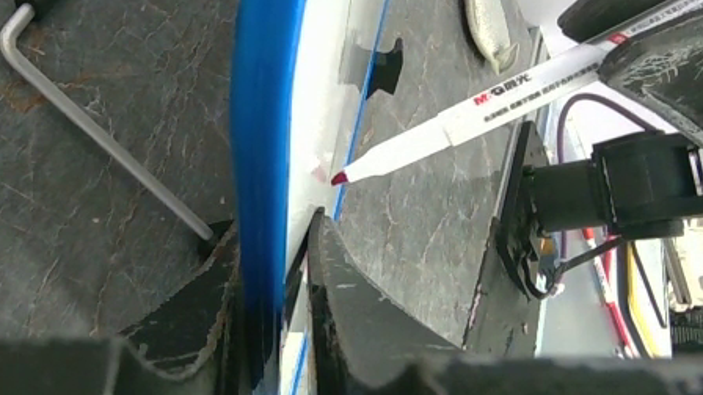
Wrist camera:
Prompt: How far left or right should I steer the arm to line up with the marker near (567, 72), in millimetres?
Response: Best guess: 73 millimetres right.

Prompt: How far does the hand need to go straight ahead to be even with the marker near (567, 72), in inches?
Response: Roughly 1.3 inches.

